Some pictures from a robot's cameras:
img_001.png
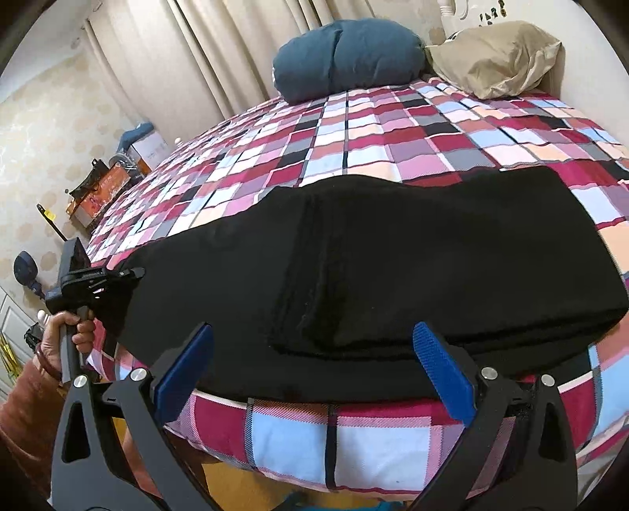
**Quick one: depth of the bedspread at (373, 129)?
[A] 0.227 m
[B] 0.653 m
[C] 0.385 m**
C

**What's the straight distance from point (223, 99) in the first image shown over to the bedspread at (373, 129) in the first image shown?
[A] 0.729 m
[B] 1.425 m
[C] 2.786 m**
B

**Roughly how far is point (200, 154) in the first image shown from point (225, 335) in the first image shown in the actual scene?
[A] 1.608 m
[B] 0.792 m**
B

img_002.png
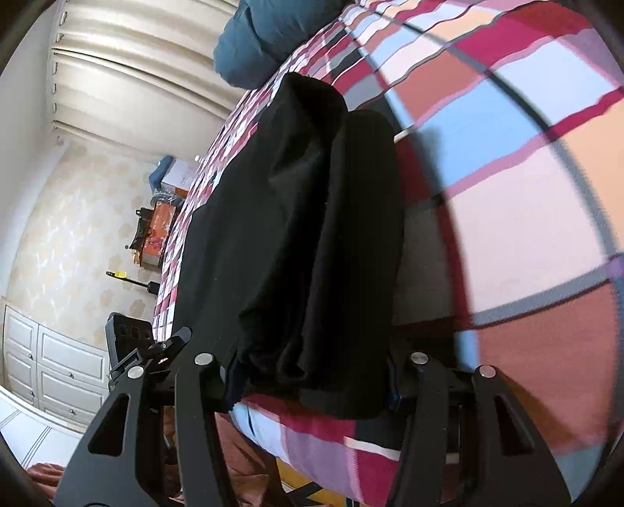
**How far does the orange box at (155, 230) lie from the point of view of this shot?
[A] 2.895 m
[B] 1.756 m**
B

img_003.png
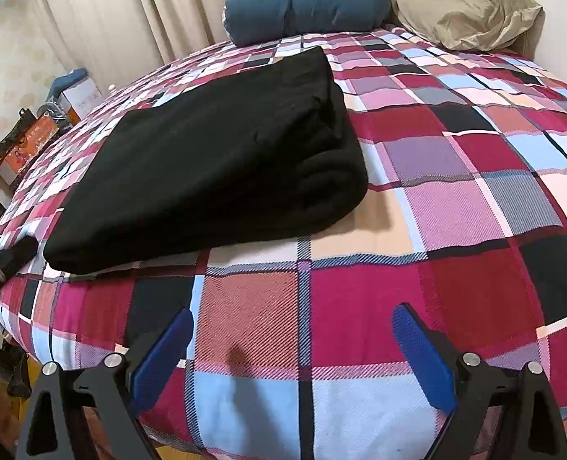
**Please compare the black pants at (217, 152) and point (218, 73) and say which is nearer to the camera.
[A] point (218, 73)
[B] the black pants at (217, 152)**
B

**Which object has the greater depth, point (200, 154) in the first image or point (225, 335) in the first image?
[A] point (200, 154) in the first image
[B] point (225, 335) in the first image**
A

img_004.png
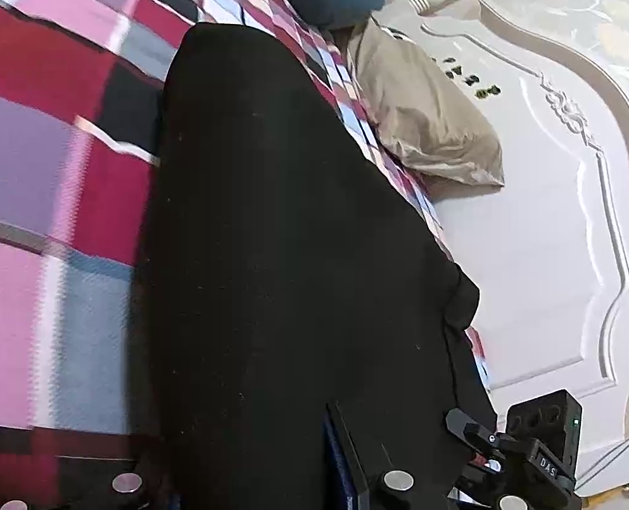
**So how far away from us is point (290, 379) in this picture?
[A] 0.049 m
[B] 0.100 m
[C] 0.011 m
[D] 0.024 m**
B

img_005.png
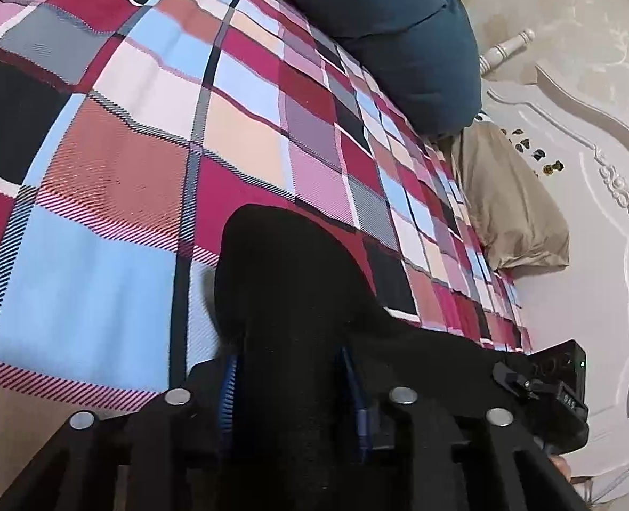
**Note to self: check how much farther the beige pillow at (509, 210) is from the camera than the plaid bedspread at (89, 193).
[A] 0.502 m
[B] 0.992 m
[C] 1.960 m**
A

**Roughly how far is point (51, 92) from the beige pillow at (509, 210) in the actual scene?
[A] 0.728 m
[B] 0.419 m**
A

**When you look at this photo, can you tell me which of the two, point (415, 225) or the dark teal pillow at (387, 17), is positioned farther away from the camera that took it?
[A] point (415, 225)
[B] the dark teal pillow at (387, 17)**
B

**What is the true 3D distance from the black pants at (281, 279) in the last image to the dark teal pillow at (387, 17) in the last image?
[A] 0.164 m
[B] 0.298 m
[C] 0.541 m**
C

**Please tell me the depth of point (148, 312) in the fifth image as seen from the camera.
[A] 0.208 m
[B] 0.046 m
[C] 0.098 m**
C

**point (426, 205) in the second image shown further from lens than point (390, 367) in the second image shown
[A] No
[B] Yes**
B

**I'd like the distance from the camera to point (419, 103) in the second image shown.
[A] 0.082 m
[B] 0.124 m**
B

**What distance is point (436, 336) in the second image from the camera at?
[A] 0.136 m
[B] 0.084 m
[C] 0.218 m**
B

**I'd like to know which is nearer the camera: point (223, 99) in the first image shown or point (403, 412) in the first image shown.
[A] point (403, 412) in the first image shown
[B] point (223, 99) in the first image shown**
A

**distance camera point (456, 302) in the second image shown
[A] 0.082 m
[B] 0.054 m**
A

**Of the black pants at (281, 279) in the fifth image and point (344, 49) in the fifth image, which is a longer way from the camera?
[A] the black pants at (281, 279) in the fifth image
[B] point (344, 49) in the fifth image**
B

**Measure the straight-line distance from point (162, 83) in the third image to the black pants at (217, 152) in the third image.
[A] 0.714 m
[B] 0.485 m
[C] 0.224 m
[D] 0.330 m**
A

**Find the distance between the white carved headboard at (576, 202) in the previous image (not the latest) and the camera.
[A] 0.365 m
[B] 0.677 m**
B

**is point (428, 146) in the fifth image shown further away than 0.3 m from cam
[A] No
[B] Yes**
B

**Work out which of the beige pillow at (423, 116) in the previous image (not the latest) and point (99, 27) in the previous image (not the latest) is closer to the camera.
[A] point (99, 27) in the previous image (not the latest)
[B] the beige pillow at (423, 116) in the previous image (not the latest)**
A

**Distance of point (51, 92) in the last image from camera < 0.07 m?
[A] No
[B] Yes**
A

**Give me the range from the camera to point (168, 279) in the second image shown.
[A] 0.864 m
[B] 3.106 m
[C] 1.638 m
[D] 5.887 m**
A

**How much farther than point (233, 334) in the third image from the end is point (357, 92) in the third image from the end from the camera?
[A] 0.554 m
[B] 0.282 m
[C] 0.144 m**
C

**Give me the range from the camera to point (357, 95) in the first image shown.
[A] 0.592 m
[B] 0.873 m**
A

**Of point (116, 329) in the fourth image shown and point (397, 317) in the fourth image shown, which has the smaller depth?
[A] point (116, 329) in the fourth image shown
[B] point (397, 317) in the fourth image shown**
A

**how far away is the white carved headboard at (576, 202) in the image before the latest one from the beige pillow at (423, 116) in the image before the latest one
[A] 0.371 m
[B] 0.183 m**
A

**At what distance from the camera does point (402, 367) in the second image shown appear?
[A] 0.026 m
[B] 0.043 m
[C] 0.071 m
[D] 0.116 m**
C

